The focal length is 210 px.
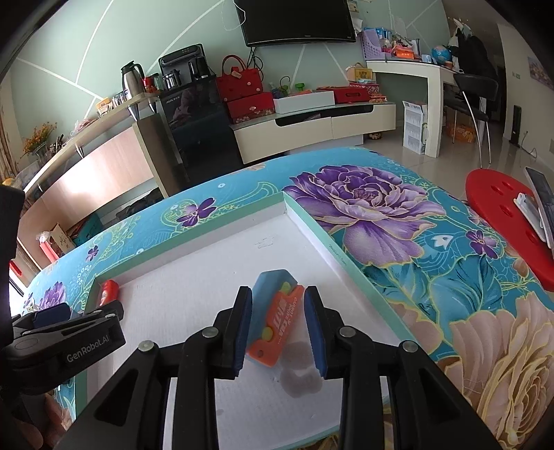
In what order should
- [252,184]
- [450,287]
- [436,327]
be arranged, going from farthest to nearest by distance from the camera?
[252,184]
[450,287]
[436,327]

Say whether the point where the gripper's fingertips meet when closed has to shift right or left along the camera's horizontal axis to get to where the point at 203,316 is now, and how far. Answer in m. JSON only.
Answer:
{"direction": "left", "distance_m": 0.068}

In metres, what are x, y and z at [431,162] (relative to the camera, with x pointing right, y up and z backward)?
(1.137, 0.553, -1.174)

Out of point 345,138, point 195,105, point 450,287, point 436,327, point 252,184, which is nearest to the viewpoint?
point 436,327

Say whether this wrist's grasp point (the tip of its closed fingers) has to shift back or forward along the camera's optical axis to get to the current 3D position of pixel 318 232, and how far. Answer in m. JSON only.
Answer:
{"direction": "forward", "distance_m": 0.066}

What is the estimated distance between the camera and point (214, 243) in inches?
9.91

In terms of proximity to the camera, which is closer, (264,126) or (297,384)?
(297,384)

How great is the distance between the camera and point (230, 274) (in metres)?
0.210

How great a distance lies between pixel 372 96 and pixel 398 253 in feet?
5.688

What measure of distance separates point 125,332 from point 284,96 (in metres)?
1.554

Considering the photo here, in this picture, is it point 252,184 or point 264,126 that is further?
point 264,126

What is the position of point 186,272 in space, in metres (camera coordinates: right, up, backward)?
(-0.102, -0.040, -0.224)

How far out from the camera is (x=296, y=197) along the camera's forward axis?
282 mm

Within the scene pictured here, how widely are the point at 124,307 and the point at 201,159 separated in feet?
3.614

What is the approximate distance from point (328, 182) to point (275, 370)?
250 millimetres

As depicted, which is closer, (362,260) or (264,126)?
(362,260)

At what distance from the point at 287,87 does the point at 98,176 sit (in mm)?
1513

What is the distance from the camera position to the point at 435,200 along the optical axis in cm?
22.0

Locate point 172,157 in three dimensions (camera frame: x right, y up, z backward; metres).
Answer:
(-0.674, 0.522, -1.189)

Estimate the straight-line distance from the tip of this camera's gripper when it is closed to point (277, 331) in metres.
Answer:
0.029

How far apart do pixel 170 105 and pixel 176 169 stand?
0.457 metres

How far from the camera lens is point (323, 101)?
119.4 cm

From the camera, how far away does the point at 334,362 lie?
6.5 centimetres

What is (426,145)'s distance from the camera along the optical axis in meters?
1.200

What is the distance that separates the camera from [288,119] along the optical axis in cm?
117.7

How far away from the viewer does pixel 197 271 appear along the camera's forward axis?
222 mm

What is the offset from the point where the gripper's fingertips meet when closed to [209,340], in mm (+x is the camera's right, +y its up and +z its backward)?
(-26, -2, 58)
